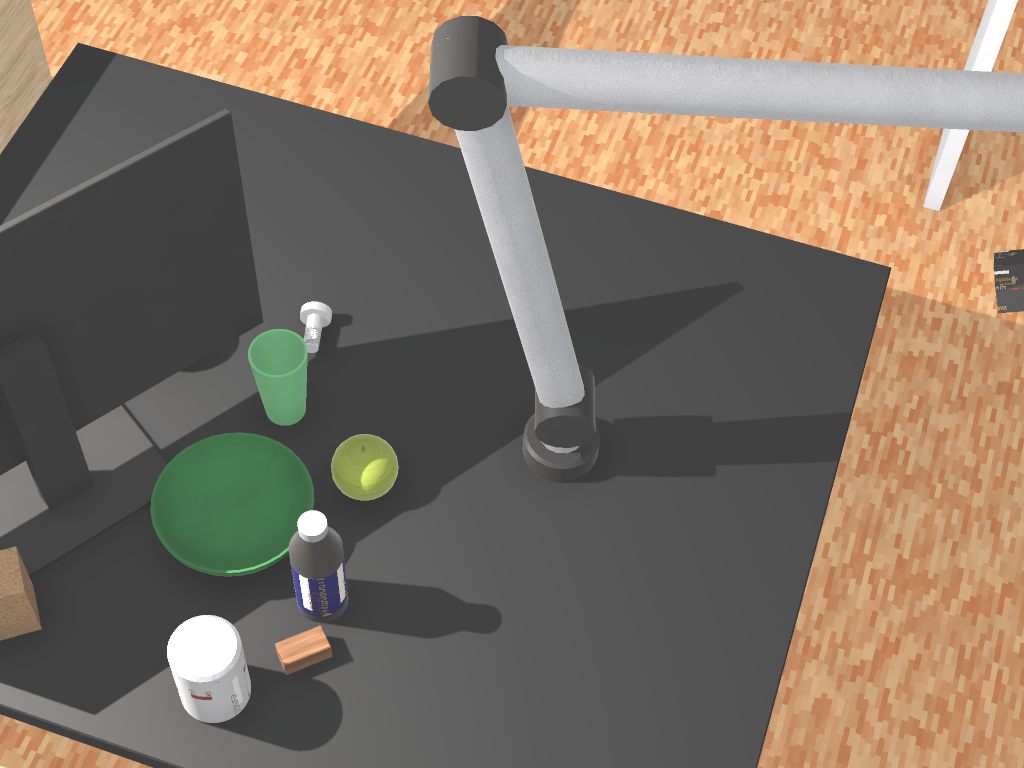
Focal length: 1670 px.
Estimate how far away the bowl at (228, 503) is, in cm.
189.3
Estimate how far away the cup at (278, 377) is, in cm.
186.3
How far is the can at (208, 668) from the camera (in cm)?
162.4
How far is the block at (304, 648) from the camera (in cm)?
173.5
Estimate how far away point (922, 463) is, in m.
3.04
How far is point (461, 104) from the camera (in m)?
1.42
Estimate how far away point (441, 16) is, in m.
3.65
